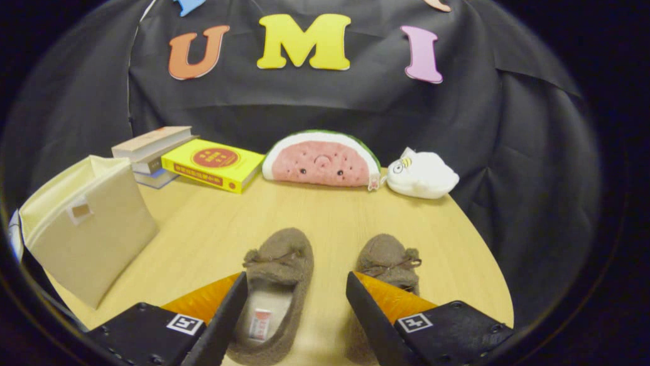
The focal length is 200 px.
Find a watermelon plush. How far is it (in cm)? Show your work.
Pixel: (320, 157)
Edges: (268, 152), (379, 162)
Size in the image = √((379 − 268)² + (162 − 152)²) = 111 px
True size ≈ 28.4 cm
Depth = focal length × true size / size in the image = 200 × 28.4 / 111 = 51.2 cm
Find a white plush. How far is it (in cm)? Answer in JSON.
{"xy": [421, 177], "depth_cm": 44.1}
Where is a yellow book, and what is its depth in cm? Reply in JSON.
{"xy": [214, 163], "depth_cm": 51.1}
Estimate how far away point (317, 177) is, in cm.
49.7
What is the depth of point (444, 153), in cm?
69.1
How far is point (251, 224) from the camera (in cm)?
37.8
